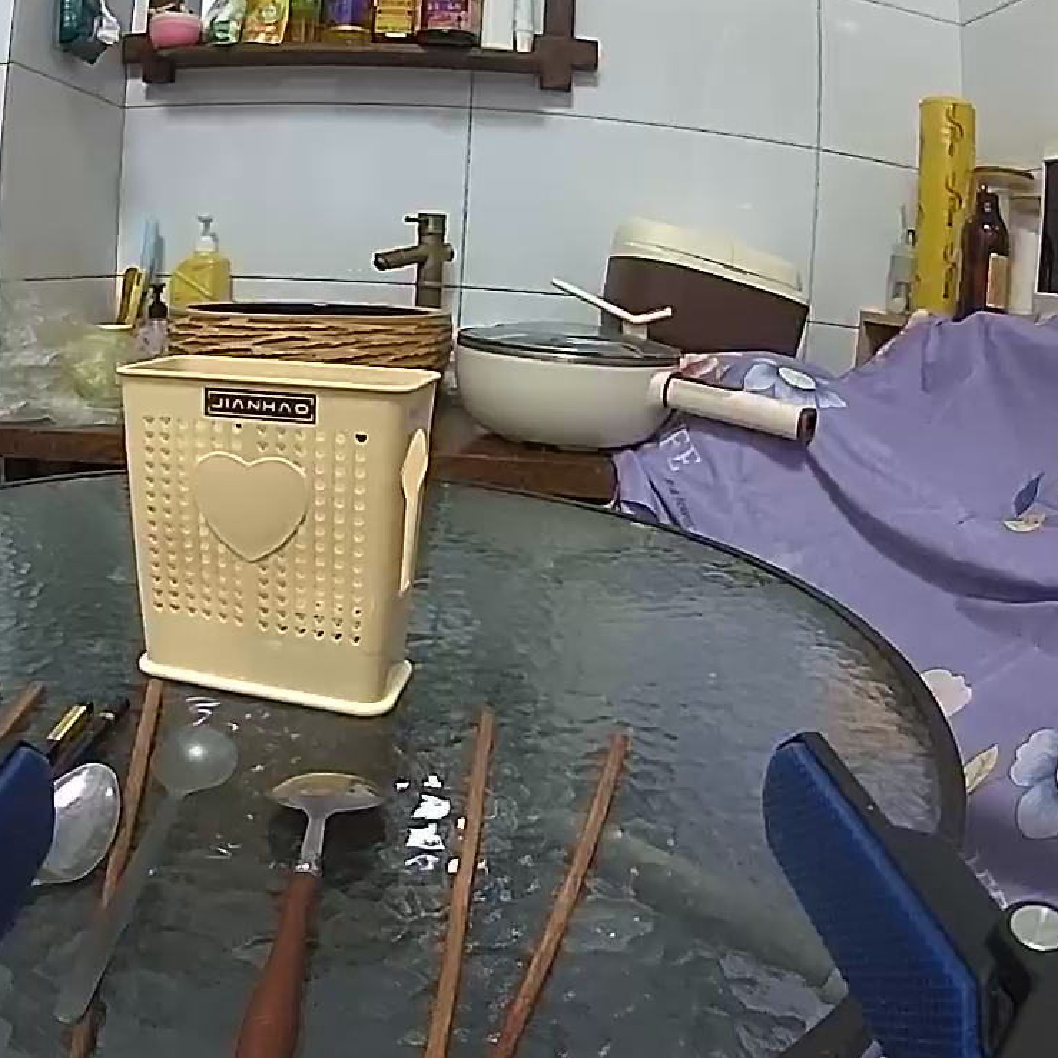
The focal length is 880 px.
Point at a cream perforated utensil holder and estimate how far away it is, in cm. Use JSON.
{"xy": [279, 480], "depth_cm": 39.2}
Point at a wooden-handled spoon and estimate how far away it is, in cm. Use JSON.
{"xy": [272, 1015], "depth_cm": 21.1}
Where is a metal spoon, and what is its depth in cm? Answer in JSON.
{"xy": [192, 758], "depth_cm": 34.3}
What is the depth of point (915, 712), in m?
0.413
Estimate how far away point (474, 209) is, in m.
1.391
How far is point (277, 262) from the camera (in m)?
1.436
